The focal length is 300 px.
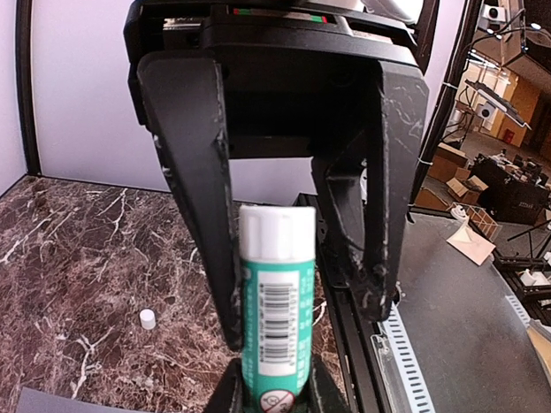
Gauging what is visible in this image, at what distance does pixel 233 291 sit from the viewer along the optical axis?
7.2cm

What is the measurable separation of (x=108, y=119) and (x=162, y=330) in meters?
0.51

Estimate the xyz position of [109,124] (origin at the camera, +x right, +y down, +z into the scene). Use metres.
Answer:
(-0.393, -0.196, 0.628)

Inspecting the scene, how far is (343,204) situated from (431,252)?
2.060 ft

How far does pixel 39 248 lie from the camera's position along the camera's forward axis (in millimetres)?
413

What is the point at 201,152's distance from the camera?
69 mm

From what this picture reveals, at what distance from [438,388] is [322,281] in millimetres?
264

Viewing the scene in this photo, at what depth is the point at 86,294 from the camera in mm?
374

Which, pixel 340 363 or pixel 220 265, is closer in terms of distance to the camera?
pixel 220 265

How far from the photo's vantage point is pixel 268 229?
2.70 inches

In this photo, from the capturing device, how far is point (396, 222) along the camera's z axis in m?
0.08

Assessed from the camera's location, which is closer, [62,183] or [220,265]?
[220,265]

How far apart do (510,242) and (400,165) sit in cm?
341.9

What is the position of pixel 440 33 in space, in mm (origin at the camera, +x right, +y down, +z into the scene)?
(377, -392, 541)

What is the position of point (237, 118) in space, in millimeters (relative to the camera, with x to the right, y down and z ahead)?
(-15, -34, 114)

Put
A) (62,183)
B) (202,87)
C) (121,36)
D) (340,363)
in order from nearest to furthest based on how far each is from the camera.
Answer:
(202,87) < (340,363) < (121,36) < (62,183)

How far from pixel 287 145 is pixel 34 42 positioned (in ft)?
2.55

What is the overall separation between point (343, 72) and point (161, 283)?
16.70 inches

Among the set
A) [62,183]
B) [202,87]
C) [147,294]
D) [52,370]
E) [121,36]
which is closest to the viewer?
[202,87]

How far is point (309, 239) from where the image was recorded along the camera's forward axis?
72 millimetres

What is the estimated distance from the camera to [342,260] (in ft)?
0.36

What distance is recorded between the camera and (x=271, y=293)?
2.71 inches
